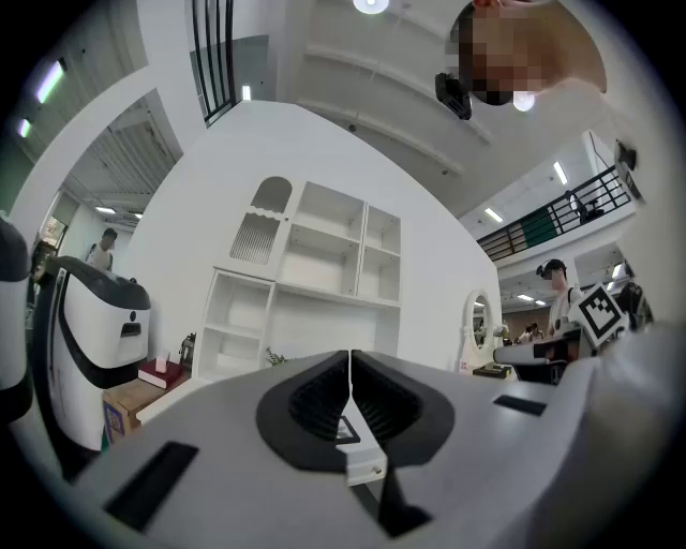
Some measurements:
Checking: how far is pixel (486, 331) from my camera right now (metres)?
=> Approx. 1.449 metres
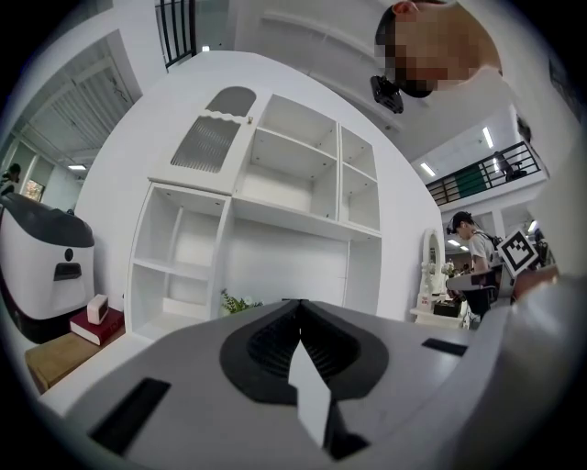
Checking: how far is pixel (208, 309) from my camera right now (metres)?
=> Approx. 0.319 metres
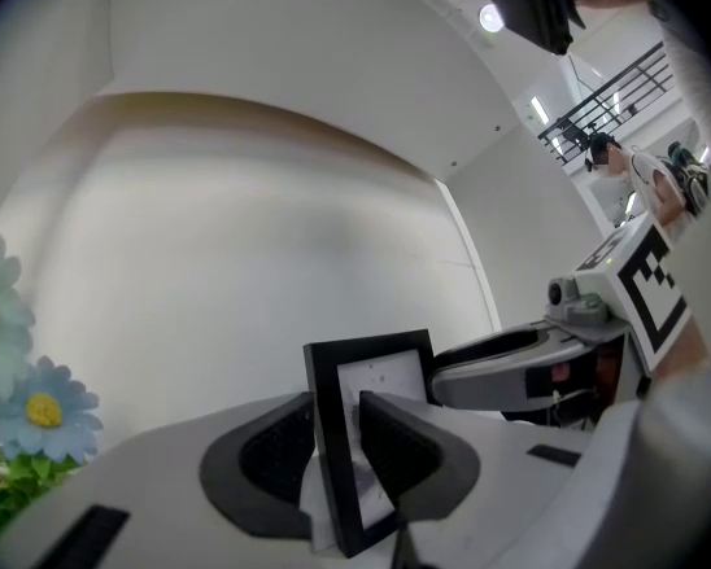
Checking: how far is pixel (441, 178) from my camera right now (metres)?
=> Approx. 0.451 metres
